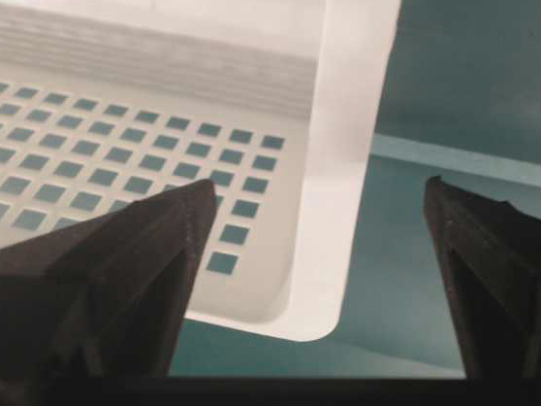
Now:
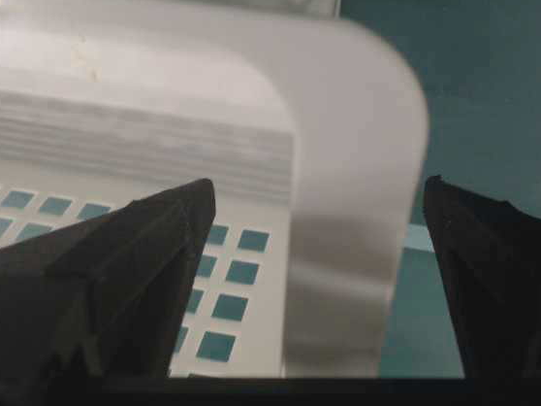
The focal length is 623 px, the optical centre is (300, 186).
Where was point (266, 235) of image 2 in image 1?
[281, 140]
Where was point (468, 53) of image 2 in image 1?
out of view
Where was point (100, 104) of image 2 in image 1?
[156, 30]
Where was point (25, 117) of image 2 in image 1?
[94, 39]
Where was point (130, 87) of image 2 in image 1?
[181, 16]
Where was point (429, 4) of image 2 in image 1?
out of view
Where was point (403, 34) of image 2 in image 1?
out of view
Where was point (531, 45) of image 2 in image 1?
out of view
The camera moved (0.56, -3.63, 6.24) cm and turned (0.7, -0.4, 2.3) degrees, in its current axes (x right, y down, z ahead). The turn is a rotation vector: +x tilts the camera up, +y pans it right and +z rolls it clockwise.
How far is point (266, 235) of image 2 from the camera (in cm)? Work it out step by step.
Same point in image 1: (281, 140)
Lens distortion: small
With the camera's turn undone = (281, 140) rotated by (-0.7, 0.4, -2.3) degrees = (284, 148)
Shift in y = 148 - 235 = -87 px
Pixels from centre = 148 - 186 = -38 px
Depth = (focal length * move down - pixels from centre * move ahead) / shift = (623 * (-3.63) - (-38) * 6.24) / (-87) = (-2261.49 - (-237.12)) / (-87) = -2024.37 / (-87) = 23.3 cm
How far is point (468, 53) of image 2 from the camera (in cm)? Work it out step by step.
Same point in image 1: out of view, so can't triangulate
Depth ≈ 20.0 cm
